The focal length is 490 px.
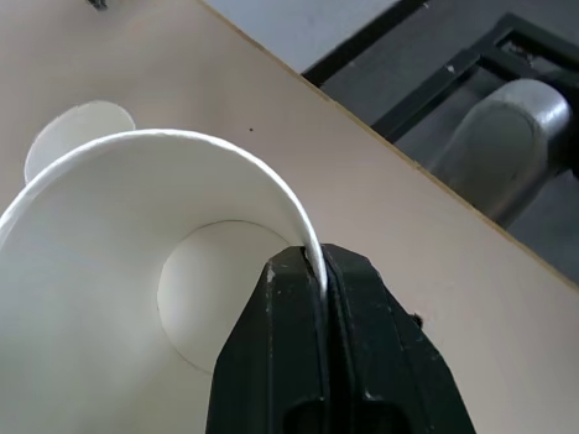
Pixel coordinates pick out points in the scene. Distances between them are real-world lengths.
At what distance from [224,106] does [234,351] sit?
33.1 centimetres

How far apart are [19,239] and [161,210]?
0.042 m

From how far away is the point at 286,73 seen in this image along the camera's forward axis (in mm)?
379

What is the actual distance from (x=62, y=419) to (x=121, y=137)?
0.062 meters

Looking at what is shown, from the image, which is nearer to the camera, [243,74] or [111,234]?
[111,234]

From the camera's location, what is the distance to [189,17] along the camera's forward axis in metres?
0.425

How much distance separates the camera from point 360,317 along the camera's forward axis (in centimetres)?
7.0

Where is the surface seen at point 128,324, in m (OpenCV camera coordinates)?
(-0.047, 0.032, 0.139)

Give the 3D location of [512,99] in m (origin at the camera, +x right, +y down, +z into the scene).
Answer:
(0.187, -0.099, 0.423)

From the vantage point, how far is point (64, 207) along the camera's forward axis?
10.0 centimetres

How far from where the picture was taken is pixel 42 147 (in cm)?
28.5

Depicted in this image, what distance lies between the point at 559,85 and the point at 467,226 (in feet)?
0.683

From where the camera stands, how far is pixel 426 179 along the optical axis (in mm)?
321

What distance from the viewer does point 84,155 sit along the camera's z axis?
0.090 m

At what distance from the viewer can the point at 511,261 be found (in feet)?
0.945

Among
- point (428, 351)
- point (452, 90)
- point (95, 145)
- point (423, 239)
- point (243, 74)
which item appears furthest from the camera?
point (452, 90)

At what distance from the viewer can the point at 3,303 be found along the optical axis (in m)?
0.095

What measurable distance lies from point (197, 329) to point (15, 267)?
0.219 feet

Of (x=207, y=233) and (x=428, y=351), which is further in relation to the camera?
(x=207, y=233)

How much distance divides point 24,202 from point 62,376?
0.141 ft

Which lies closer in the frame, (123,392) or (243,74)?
(123,392)

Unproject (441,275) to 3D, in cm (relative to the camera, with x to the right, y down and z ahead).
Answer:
(8.8, 3.4, 29.1)

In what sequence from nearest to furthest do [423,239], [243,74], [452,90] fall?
[423,239] < [243,74] < [452,90]
